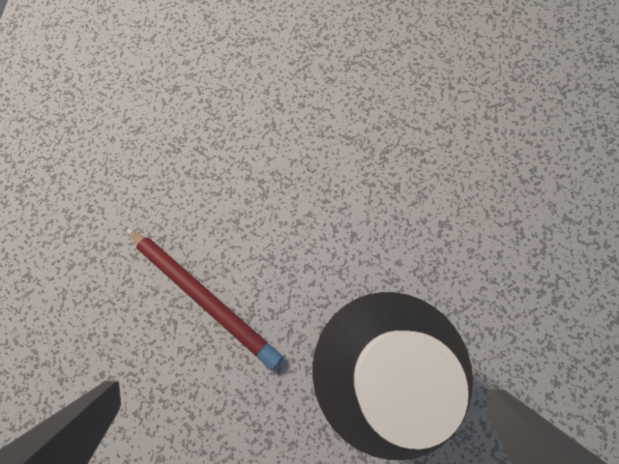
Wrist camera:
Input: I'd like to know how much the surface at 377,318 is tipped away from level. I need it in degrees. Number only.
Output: 56
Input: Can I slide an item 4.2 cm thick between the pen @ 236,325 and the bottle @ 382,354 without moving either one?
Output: No.
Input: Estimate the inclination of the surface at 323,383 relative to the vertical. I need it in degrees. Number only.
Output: 34
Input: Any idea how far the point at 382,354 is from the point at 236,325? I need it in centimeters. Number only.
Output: 13.0
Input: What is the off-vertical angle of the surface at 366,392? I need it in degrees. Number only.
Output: 90
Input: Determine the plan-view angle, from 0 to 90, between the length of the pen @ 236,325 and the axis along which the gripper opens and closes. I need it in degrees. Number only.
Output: 38
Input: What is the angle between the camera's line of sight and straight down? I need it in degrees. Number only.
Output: 15
